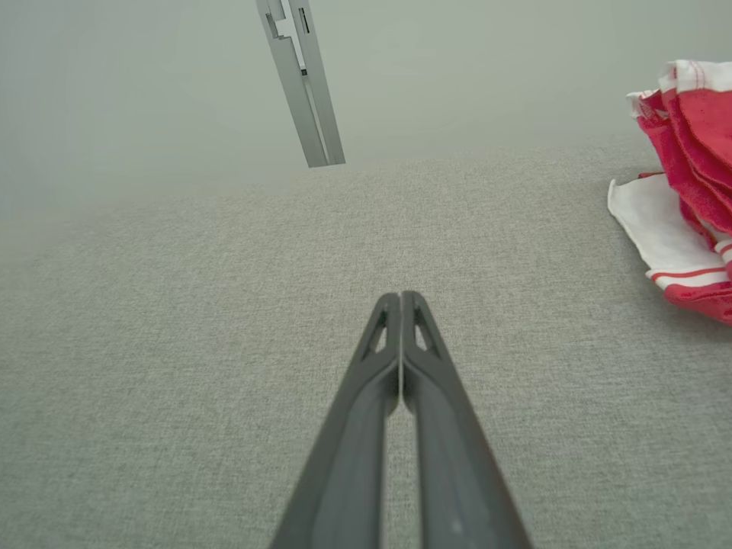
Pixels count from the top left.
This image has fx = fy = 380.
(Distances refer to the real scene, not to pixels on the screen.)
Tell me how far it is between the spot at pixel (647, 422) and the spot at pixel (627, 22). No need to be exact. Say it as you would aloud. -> twenty-six inches
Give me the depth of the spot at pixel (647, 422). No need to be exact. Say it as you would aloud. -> six inches
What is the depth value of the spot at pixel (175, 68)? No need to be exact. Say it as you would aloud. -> twenty-six inches
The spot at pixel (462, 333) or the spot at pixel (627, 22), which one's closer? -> the spot at pixel (462, 333)
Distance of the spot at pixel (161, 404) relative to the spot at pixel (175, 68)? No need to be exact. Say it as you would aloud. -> twenty-six inches
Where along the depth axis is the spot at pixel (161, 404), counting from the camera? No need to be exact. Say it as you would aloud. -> eight inches
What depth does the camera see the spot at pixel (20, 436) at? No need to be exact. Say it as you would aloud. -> eight inches
